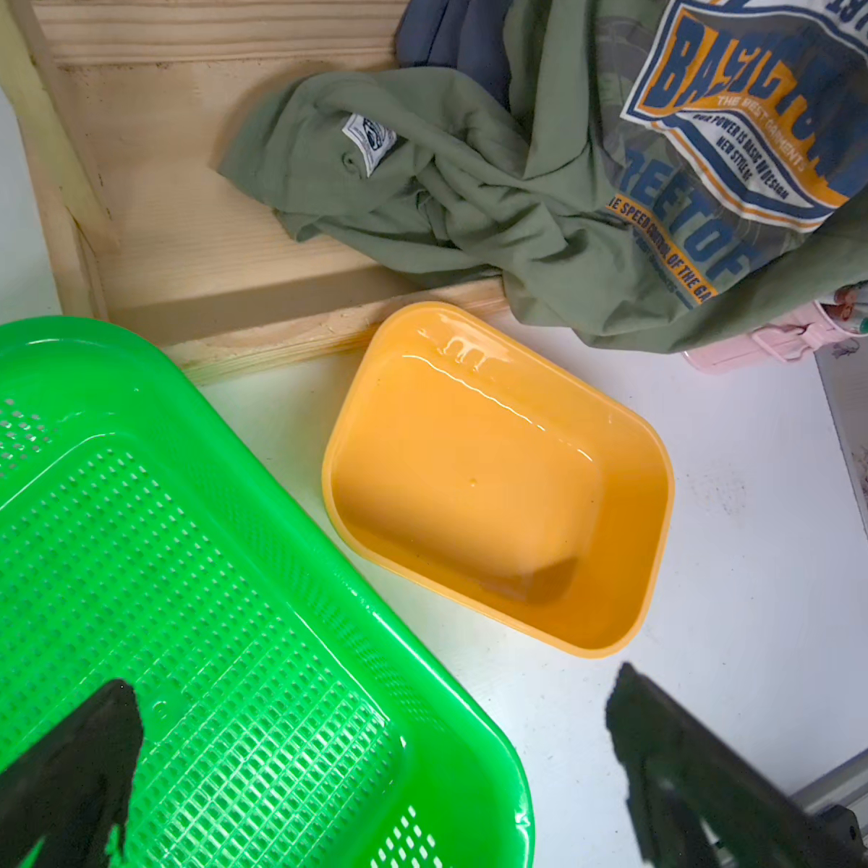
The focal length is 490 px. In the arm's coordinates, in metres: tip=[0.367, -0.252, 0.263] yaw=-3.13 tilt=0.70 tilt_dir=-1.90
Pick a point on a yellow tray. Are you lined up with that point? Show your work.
Yellow tray: at (499, 480)
Where the gripper would land if lowered vertically: (283, 581)
Offset right in the picture: about 0.167 m
Offset up in the picture: about 0.065 m
Picture right, in the arm's axes = (cos(yaw), sin(yaw)) = (cos(-3.13), sin(-3.13)) = (-1.000, -0.012)
Picture up, in the arm's axes = (-sin(yaw), cos(yaw)) = (0.012, -1.000)
Move = offset right * picture right + offset up * picture up = 0.167 * (-1.000, -0.012) + 0.065 * (0.012, -1.000) = (-0.166, -0.067) m
Goal = tip + move = (0.367, -0.252) + (-0.166, -0.067) = (0.201, -0.319) m
Length of the move = sqrt((-0.166)^2 + (-0.067)^2) = 0.179 m
Lined up (within 0.02 m)? 0.179 >= 0.02, so no
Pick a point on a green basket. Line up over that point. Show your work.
Green basket: at (36, 534)
Where the gripper would land if lowered vertically: (283, 581)
Offset right in the picture: about -0.147 m
Offset up in the picture: about 0.028 m
Picture right, in the arm's axes = (cos(yaw), sin(yaw)) = (cos(-3.13), sin(-3.13)) = (-1.000, -0.012)
Picture up, in the arm's axes = (-sin(yaw), cos(yaw)) = (0.012, -1.000)
Move = offset right * picture right + offset up * picture up = -0.147 * (-1.000, -0.012) + 0.028 * (0.012, -1.000) = (0.147, -0.026) m
Goal = tip + move = (0.367, -0.252) + (0.147, -0.026) = (0.514, -0.278) m
Length of the move = sqrt(0.147^2 + (-0.026)^2) = 0.149 m
Lined up before the move (within 0.02 m)? 0.149 >= 0.02, so no
